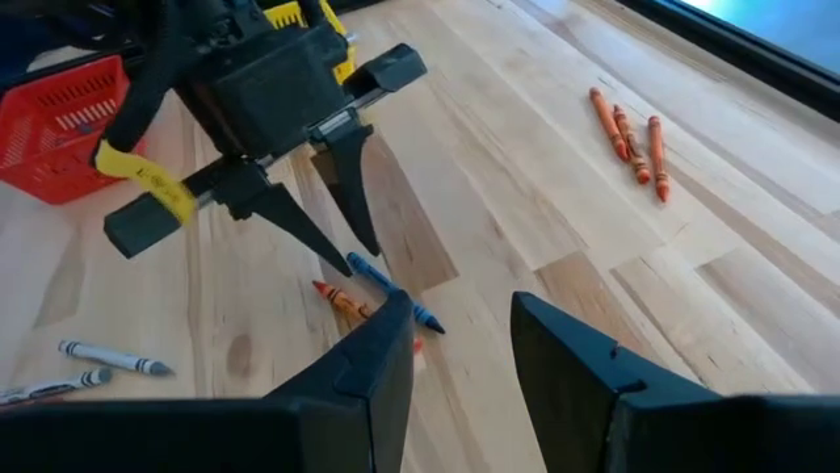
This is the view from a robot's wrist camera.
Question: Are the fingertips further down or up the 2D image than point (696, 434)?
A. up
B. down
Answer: A. up

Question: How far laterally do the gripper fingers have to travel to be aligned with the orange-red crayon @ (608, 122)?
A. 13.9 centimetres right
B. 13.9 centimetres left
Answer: A. 13.9 centimetres right

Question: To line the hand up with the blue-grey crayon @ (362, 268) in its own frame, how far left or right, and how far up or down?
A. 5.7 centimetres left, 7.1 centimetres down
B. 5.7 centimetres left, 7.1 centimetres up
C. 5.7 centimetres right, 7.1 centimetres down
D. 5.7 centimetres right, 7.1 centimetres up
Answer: A. 5.7 centimetres left, 7.1 centimetres down

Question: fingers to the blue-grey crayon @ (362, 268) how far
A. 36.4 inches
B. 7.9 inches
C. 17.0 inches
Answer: B. 7.9 inches

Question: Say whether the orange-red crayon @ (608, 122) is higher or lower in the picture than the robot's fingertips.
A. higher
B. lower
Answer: A. higher

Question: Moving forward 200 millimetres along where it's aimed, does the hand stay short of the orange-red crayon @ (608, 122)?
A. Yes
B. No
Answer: A. Yes

